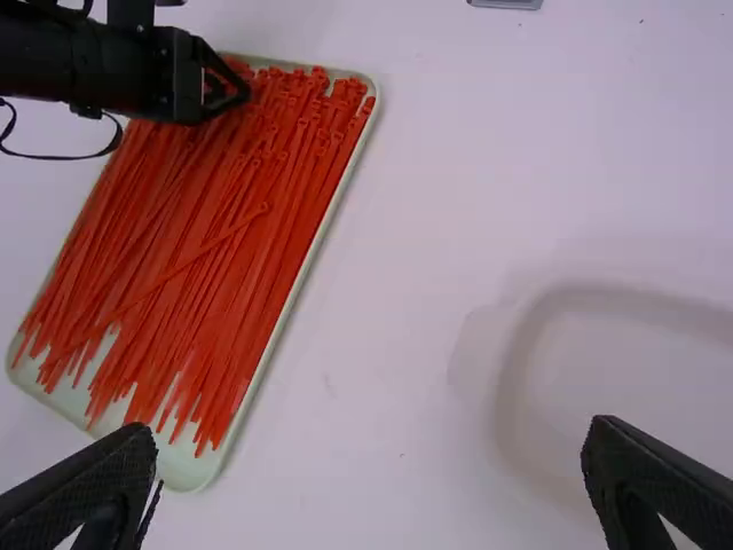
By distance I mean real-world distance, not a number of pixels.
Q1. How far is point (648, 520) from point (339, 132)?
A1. 35.3 cm

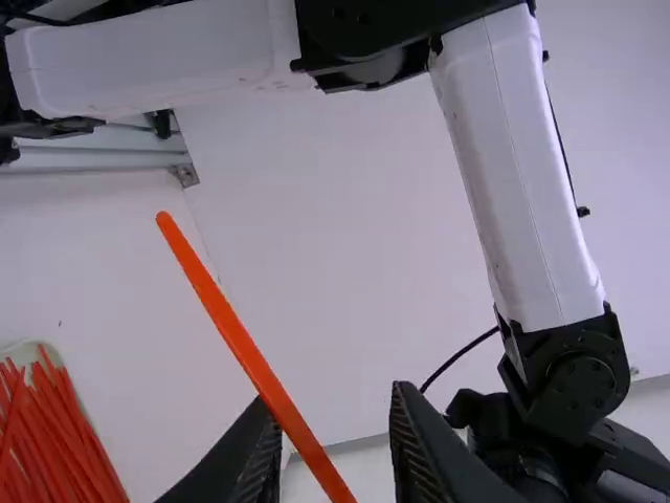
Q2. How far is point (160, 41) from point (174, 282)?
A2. 50.2 cm

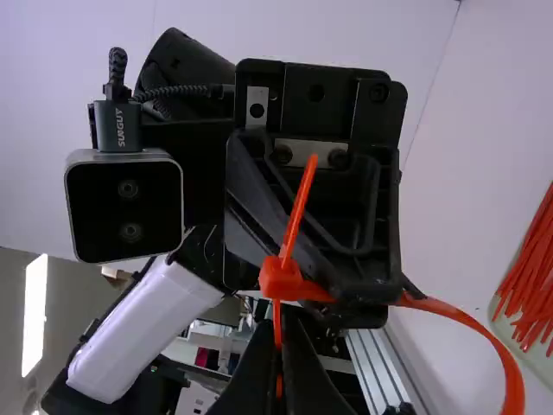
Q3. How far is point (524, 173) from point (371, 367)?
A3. 43.7 cm

